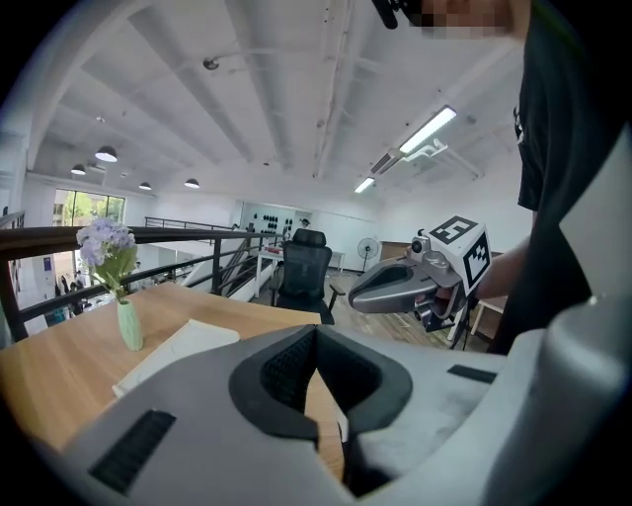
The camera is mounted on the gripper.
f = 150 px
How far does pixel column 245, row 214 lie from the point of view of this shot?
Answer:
5.47 meters.
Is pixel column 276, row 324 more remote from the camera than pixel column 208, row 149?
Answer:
No.
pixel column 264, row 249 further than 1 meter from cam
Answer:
Yes.
